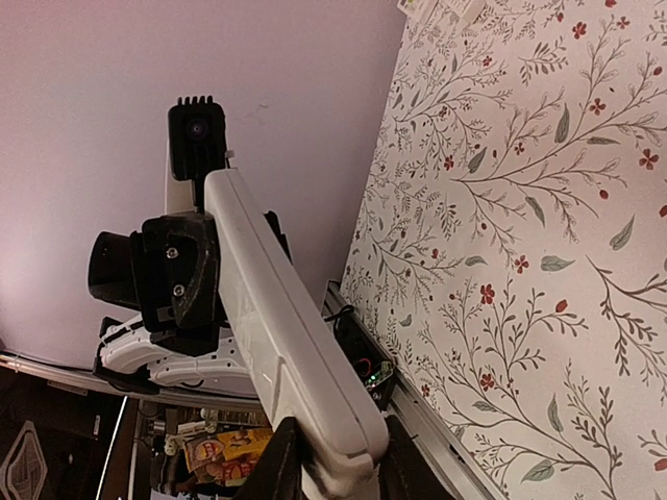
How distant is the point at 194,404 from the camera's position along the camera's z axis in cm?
65.7

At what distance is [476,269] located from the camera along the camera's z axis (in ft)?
1.031

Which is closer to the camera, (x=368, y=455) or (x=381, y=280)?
(x=368, y=455)

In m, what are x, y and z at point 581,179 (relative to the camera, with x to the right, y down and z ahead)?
(0.179, -0.050, 0.214)

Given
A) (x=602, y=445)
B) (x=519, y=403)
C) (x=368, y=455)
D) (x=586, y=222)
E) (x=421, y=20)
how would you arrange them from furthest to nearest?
(x=421, y=20)
(x=519, y=403)
(x=586, y=222)
(x=602, y=445)
(x=368, y=455)

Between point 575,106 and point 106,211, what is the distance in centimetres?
67.6

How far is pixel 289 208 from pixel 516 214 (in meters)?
0.435

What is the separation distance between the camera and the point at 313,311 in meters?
0.095

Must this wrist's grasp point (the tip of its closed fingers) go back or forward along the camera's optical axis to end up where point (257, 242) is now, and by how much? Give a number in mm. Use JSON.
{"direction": "forward", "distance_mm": 21}

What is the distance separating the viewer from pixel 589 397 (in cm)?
17.7

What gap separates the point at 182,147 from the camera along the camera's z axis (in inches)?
8.07

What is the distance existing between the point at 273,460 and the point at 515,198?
0.284 m

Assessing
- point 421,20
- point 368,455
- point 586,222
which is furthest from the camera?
point 421,20

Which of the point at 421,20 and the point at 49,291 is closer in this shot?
the point at 421,20

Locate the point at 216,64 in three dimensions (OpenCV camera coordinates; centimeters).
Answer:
(-20.5, -31.7, 53.4)

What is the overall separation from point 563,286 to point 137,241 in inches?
11.30

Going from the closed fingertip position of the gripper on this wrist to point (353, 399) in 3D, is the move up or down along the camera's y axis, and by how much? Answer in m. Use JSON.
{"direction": "up", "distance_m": 0.018}

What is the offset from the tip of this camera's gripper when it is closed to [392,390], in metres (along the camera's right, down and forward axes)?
(0.068, 0.121, 0.315)

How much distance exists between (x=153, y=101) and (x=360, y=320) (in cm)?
50.2

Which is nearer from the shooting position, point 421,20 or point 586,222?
point 586,222

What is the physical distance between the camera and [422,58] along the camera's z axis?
471mm

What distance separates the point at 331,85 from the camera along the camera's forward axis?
23.59 inches

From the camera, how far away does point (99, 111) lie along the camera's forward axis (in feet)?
1.618

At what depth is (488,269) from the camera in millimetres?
299

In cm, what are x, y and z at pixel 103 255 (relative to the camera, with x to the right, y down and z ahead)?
(-18.3, 0.6, 24.1)

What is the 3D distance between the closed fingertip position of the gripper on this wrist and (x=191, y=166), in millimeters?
183

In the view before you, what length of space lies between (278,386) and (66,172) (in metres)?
0.639
